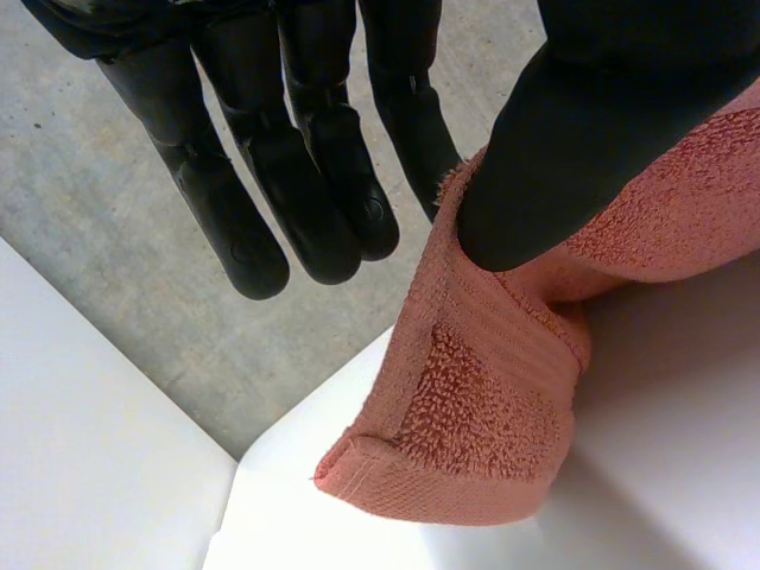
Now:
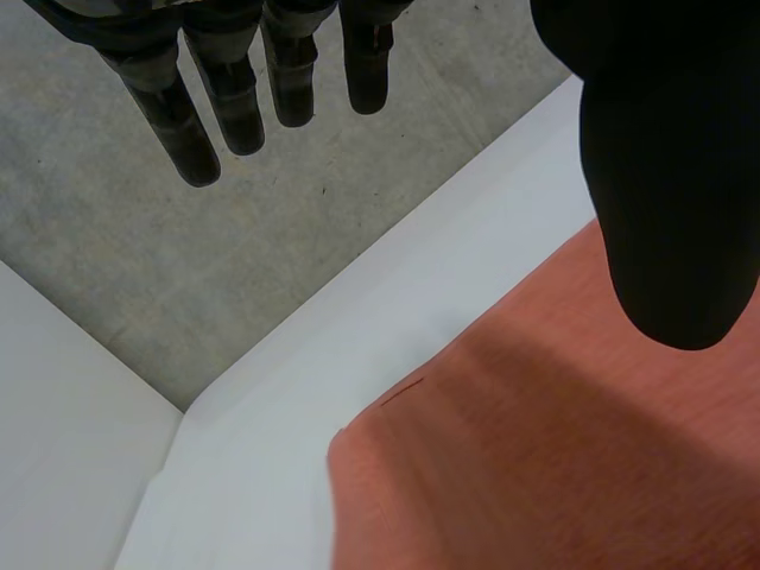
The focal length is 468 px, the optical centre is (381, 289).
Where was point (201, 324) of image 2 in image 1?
[258, 371]
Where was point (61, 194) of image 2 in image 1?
[131, 241]
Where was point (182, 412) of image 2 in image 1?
[236, 461]
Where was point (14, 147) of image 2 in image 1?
[92, 197]
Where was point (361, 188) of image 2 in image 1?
[422, 236]
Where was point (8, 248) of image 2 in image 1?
[79, 293]
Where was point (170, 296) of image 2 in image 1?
[229, 342]
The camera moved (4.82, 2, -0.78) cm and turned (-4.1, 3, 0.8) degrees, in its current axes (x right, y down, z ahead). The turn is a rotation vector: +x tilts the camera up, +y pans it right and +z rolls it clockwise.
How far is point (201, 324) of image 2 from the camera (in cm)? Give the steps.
Match in image 1: (258, 371)
Lens distortion: small
Corrected for the turn = (258, 371) rotated by (4.1, -3, -0.8) degrees = (234, 340)
Shift in x = 234 - 201 = 33 px
Pixels from centre = 234 - 381 = -147 px
Depth = (focal length × move right - pixels from centre × move ahead) / shift = (468 × 4.82 - (-147) × (-0.78)) / 33 = (2255.76 - 114.66) / 33 = 2141.1 / 33 = 64.9 cm
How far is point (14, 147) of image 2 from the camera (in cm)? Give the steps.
Match in image 1: (92, 197)
Lens distortion: small
Corrected for the turn = (92, 197) rotated by (4.1, -3, -0.8) degrees = (50, 162)
Shift in x = 50 - 14 = 36 px
Pixels from centre = 50 - 381 = -331 px
Depth = (focal length × move right - pixels from centre × move ahead) / shift = (468 × 4.82 - (-331) × (-0.78)) / 36 = (2255.76 - 258.18) / 36 = 1997.58 / 36 = 55.5 cm
